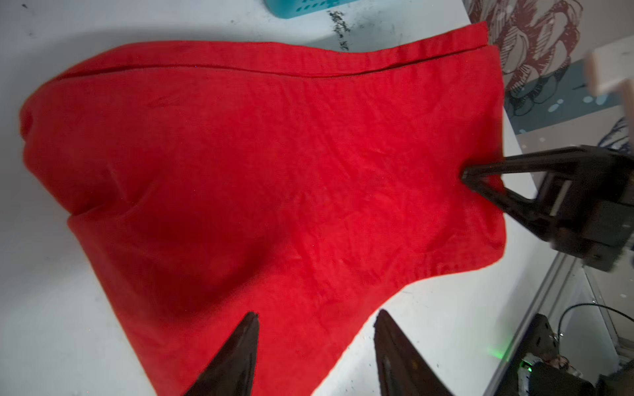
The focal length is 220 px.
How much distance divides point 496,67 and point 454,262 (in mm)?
178

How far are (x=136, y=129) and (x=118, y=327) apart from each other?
0.420 feet

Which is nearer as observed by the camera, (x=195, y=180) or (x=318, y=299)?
(x=195, y=180)

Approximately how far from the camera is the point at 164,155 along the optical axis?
0.151 m

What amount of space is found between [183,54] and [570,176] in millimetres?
297

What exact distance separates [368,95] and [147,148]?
177 millimetres

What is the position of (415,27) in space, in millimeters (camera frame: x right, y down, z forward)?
(146, -227, 326)

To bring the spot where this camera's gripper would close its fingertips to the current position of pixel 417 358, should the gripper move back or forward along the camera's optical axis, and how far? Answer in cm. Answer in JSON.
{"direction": "back", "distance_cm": 2.7}

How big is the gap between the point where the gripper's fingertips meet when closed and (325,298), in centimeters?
9.8

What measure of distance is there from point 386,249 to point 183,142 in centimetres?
19.1

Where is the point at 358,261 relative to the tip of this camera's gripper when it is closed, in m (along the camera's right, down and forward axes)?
(0.039, 0.006, 0.106)

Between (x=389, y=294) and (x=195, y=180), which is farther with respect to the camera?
(x=389, y=294)

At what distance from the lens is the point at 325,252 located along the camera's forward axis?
0.185 meters

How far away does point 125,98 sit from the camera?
14.6 cm

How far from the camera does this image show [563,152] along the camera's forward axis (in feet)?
0.579

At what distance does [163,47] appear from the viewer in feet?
0.528

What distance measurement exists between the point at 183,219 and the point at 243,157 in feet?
0.189

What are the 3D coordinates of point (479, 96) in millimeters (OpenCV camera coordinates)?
(151, -83, 204)

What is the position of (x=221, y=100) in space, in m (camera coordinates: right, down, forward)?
(-0.071, -0.065, 0.167)

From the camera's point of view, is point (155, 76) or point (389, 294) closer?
point (155, 76)

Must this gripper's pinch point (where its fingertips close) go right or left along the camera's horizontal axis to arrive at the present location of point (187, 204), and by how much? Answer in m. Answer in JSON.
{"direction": "left", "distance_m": 0.087}

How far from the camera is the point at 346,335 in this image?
20.5 cm

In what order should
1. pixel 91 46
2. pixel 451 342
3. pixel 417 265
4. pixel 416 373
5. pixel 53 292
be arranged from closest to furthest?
pixel 416 373 < pixel 53 292 < pixel 91 46 < pixel 417 265 < pixel 451 342

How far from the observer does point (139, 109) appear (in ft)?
0.488

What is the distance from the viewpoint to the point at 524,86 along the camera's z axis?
42.2 centimetres

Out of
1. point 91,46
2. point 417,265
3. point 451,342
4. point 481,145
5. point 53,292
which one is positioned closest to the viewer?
point 53,292

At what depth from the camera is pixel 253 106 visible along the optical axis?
0.576ft
